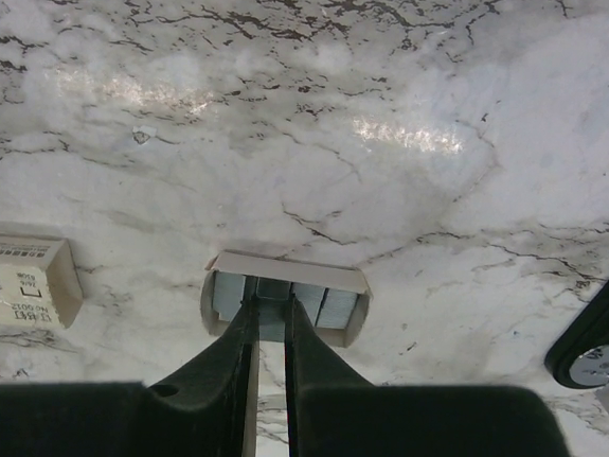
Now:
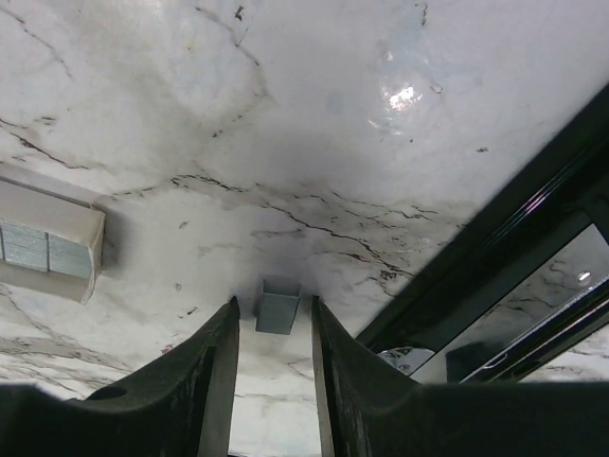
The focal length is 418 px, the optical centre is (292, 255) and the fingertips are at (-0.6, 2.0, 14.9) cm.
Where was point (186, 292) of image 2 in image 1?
[410, 329]
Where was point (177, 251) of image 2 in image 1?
[410, 295]
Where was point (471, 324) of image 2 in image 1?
out of view
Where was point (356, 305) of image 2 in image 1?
[554, 316]
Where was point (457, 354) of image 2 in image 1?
out of view
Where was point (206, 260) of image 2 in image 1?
[431, 299]
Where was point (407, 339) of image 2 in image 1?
[607, 338]
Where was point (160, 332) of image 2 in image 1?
[381, 371]
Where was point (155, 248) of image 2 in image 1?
[393, 296]
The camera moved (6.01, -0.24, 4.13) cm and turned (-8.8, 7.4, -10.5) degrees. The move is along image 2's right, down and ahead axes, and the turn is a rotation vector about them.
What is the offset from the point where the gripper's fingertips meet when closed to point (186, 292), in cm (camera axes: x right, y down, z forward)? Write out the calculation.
Match in image 1: (410, 329)
Lens distortion: small
With the camera's turn undone = (410, 329) rotated by (8.8, -7.4, 10.5) degrees = (343, 278)
Parallax in x = 343 - 186 = 157 px
Pixels from centre = 343 - 292 = 51 px
Depth = (focal length * move right - pixels from centre * move ahead) / parallax = (418 * 6.01 - 51 * 4.13) / 157 = (2512.18 - 210.63) / 157 = 2301.55 / 157 = 14.7 cm
Right of the camera = (x - centre x) * depth / focal length = (186 - 292) * 14.7 / 418 = -3.7 cm
Down from the camera = (y - centre y) * depth / focal length = (292 - 255) * 14.7 / 418 = 1.3 cm
Offset = (right, down, depth) - fingertips = (-3.7, 1.3, 14.7) - (-0.6, 2.0, 14.9) = (-3.1, -0.7, -0.2) cm
Would the fingertips close on that exact spot? maybe
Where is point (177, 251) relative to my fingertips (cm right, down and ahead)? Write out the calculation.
Match in image 1: (410, 295)
Lens distortion: small
With the camera's turn undone = (410, 295) rotated by (8.8, -7.4, 10.5) degrees = (350, 246)
Parallax in x = 350 - 177 = 173 px
Pixels from centre = 350 - 292 = 58 px
Depth = (focal length * move right - pixels from centre * move ahead) / parallax = (418 * 6.01 - 58 * 4.13) / 173 = (2512.18 - 239.54) / 173 = 2272.64 / 173 = 13.1 cm
Right of the camera = (x - centre x) * depth / focal length = (177 - 292) * 13.1 / 418 = -3.6 cm
Down from the camera = (y - centre y) * depth / focal length = (251 - 255) * 13.1 / 418 = -0.1 cm
Offset = (right, down, depth) - fingertips = (-3.6, -0.1, 13.1) - (-0.6, 2.0, 14.9) = (-3.0, -2.1, -1.8) cm
Would the fingertips close on that exact spot? no
